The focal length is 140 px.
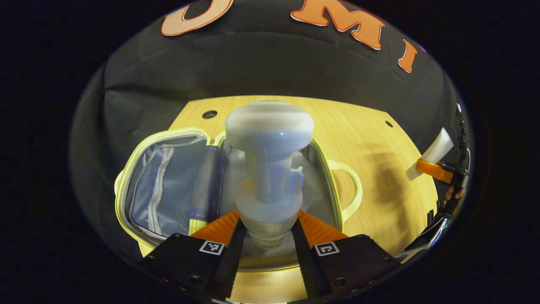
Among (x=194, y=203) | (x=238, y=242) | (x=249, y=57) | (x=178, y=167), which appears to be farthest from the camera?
(x=249, y=57)

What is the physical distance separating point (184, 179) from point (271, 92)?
0.488 metres

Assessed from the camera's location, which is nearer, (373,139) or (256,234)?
(256,234)

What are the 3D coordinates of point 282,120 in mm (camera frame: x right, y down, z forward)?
(6, -18, 61)

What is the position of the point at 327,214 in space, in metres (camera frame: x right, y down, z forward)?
(0.093, 0.111, 0.183)

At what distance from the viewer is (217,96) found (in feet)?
1.622

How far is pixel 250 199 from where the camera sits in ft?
0.302

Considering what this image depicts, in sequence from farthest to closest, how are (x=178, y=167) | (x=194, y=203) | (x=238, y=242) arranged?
(x=178, y=167) → (x=194, y=203) → (x=238, y=242)

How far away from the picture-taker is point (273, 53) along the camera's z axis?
0.352 meters

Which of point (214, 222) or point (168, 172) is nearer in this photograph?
point (214, 222)

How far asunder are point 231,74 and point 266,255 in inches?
23.34

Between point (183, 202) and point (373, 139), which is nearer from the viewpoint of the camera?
point (183, 202)

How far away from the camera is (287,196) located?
9.3cm

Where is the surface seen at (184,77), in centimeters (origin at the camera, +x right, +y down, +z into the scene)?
(-32.7, -33.3, 36.5)

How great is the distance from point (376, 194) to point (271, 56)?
58.7cm

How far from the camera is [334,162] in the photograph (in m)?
0.242

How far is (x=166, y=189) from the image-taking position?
193mm

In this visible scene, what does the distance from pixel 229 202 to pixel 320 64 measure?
587 mm

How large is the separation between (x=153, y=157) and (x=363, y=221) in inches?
19.05

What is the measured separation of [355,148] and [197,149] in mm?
413

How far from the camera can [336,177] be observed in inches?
10.57

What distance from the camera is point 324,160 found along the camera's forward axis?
21.5cm

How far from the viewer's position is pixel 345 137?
371mm
